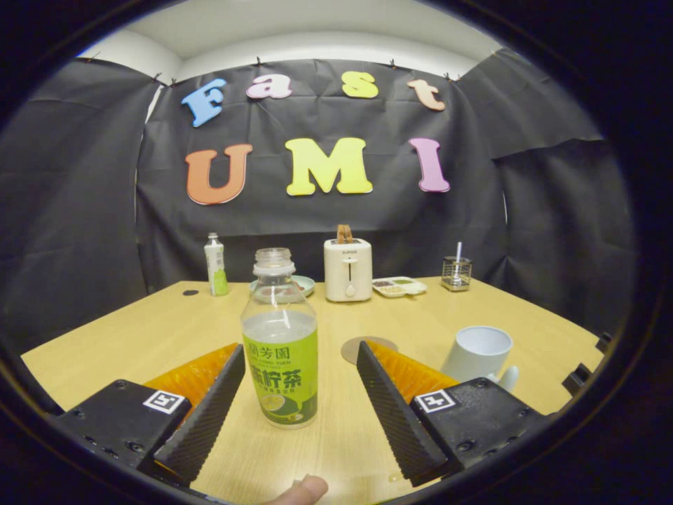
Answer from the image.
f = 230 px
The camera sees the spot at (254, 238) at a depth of 82.9 centimetres.
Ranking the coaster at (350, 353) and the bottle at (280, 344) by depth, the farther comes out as the coaster.
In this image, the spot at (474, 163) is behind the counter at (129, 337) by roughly 61.3 centimetres.
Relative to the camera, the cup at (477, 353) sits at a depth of 16.8 centimetres.
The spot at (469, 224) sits 89.8 centimetres from the camera.
